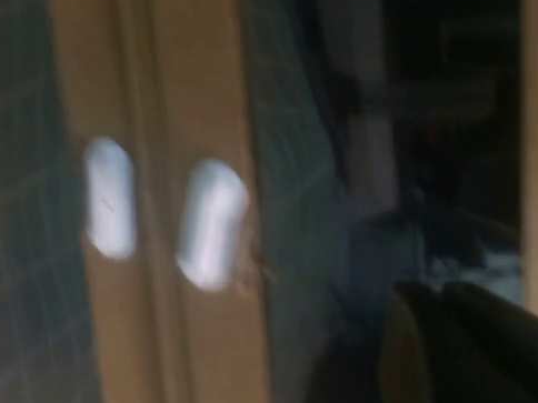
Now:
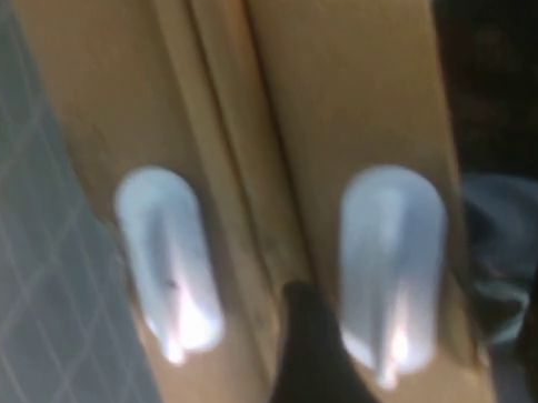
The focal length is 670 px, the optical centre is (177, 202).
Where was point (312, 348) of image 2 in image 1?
on the gripper
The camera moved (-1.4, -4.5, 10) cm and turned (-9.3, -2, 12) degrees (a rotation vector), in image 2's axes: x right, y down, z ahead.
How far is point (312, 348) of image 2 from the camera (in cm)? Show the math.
In image 1: it moves with the camera, so can't triangulate
Depth ≈ 9.0 cm
